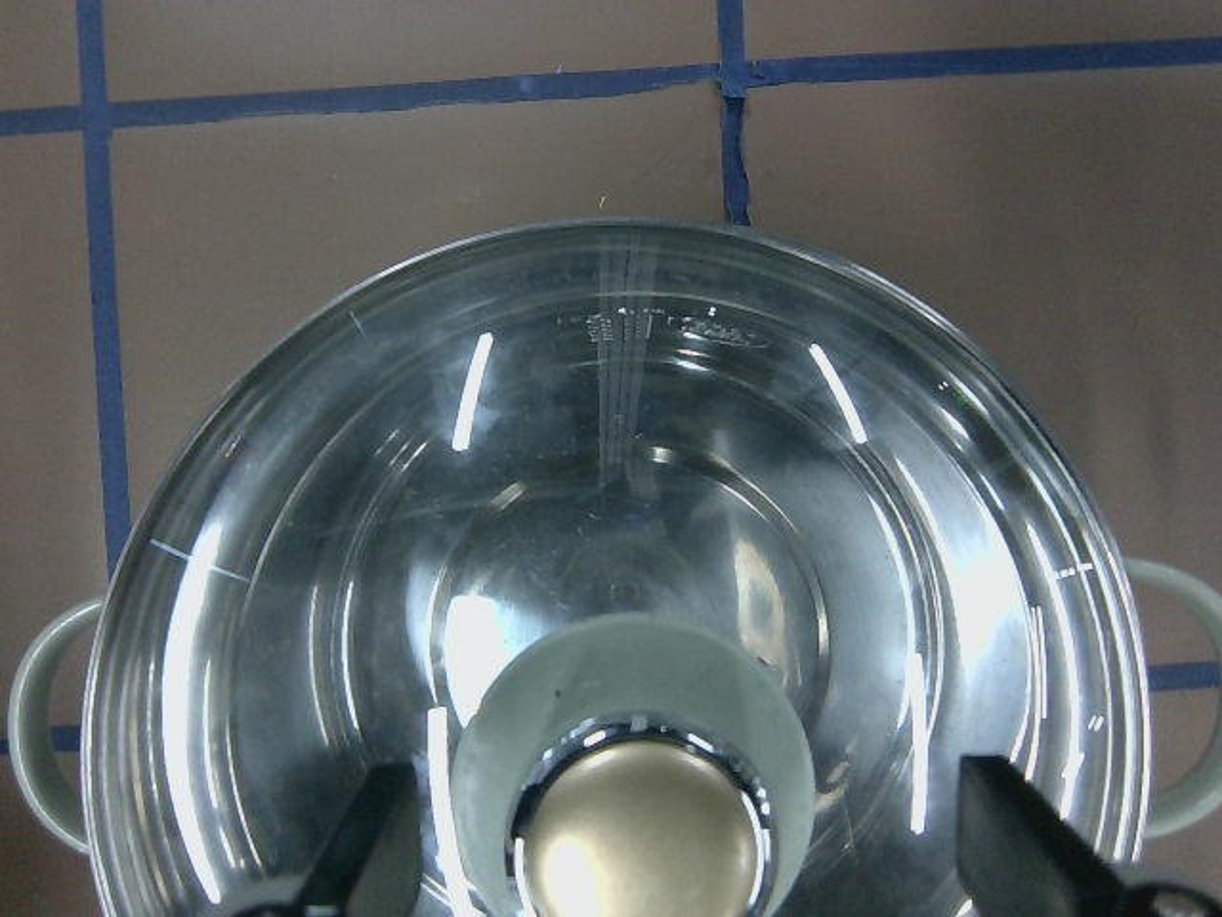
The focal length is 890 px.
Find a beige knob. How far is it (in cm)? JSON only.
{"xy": [642, 831], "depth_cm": 14.3}
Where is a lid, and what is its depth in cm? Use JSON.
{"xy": [545, 428], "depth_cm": 27.8}
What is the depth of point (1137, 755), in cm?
20.6
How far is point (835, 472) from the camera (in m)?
0.28
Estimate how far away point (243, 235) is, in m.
0.34
